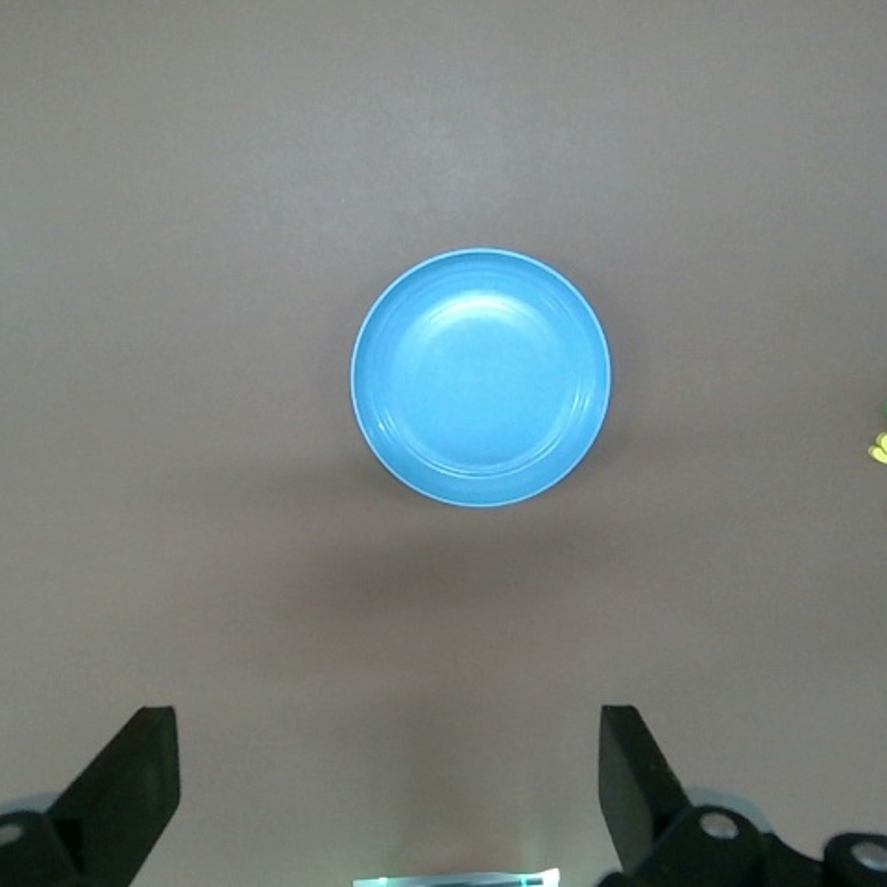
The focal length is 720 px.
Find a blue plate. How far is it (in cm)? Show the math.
Position in the image: (481, 364)
Opposite edges: (352, 377), (608, 377)
Size in the image = 608 − 352 = 256 px
True size ≈ 19.6 cm
Distance = focal length × true size / size in the image = 720 × 19.6 / 256 = 55.1 cm
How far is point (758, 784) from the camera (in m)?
0.642
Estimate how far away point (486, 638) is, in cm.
61.6
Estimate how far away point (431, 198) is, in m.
0.541
